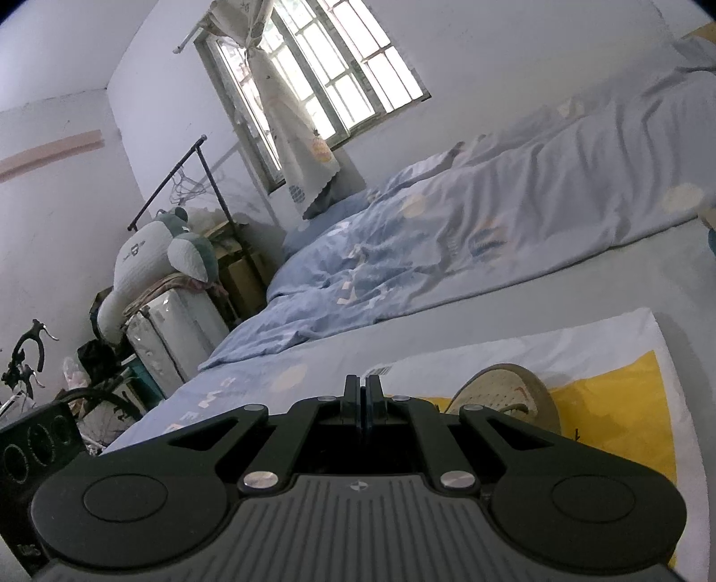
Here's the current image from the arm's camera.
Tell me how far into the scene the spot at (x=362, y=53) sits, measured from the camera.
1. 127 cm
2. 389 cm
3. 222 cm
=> 1
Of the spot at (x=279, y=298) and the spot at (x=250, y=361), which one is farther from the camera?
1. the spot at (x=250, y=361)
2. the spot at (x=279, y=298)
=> 2
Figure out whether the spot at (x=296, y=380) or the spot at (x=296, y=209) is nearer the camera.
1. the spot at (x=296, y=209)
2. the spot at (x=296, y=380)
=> 2
